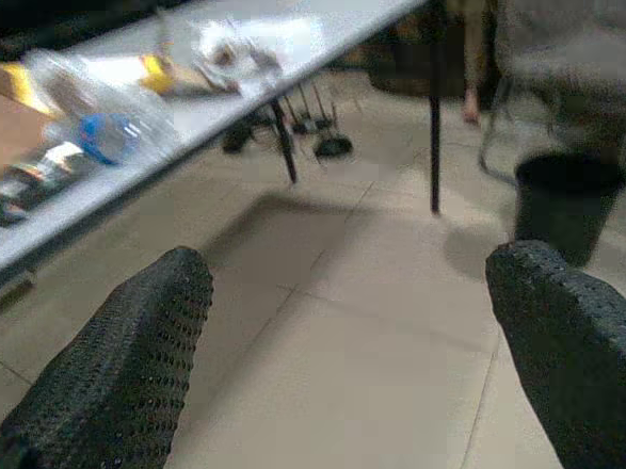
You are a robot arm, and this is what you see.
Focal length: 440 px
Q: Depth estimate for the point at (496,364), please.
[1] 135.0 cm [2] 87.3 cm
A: 2
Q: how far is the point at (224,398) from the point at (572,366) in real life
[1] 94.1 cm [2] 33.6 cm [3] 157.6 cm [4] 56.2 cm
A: 1
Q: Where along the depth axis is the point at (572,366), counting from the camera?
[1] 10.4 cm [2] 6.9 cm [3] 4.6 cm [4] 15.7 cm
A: 2
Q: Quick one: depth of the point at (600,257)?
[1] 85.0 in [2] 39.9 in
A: 2
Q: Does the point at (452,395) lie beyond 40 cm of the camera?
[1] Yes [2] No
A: 1
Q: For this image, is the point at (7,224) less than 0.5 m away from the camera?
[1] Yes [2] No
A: 1
